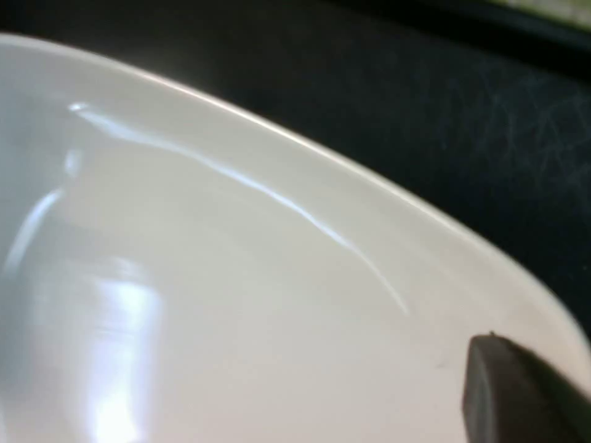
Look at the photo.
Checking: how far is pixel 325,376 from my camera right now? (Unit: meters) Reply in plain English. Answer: From the lens, pixel 325,376 is about 0.171 m away.
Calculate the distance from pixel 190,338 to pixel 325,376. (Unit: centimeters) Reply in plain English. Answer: The distance from pixel 190,338 to pixel 325,376 is 4.9 cm.
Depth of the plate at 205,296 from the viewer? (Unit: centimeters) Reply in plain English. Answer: The estimated depth of the plate at 205,296 from the camera is 18.7 cm.
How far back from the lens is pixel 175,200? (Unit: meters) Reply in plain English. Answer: The distance from the camera to pixel 175,200 is 0.188 m.
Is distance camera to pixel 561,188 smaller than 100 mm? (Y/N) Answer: N.
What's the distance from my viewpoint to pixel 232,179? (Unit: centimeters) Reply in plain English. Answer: Seen from the camera, pixel 232,179 lies at a depth of 17.7 cm.
